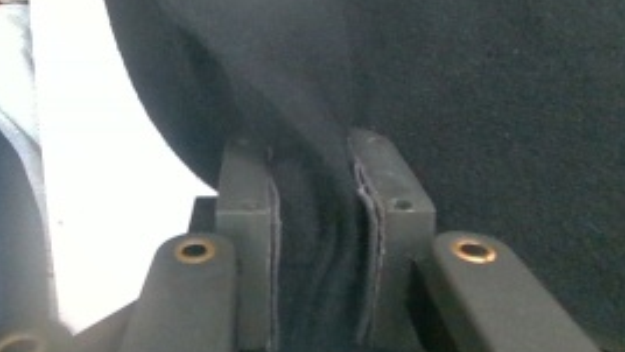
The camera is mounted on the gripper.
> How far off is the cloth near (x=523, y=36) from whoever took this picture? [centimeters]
Roughly 12.9cm.
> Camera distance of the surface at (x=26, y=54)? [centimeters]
Roughly 23.9cm.
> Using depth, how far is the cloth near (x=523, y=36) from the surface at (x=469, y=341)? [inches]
Roughly 3.7in.
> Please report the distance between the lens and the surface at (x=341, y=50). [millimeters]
Roughly 121mm.
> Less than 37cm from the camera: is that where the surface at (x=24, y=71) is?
Yes.
